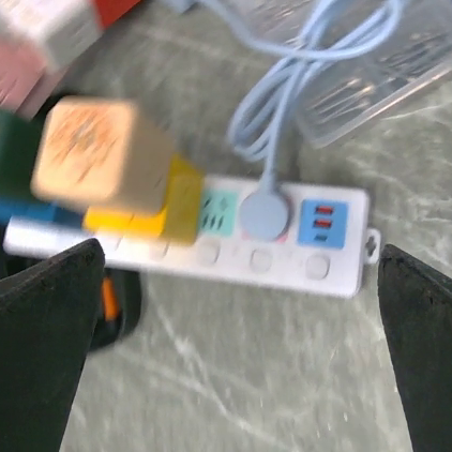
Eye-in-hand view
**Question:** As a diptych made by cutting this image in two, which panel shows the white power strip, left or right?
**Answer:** right

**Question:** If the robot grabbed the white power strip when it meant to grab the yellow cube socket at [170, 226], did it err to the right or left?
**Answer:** right

